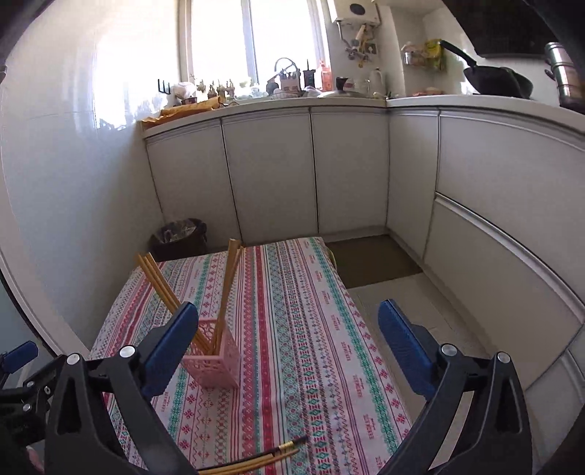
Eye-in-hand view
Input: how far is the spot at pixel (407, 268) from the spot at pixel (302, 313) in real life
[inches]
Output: approx 30.8 in
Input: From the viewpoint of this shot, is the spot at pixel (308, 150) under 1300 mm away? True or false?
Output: True
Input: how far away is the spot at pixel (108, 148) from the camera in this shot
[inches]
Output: 22.9 in from the camera.
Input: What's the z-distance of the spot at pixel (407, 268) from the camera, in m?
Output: The camera is 0.988 m from the spot at pixel (407, 268).
